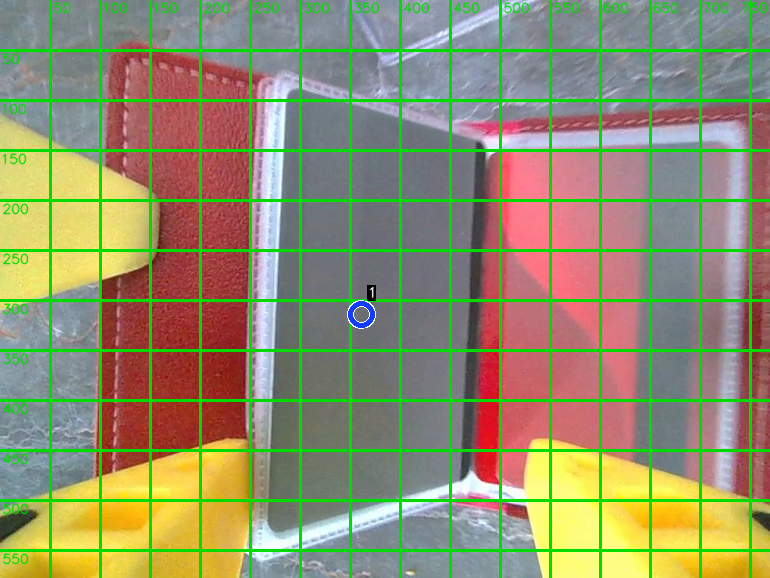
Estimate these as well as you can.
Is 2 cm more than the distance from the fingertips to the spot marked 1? Nope
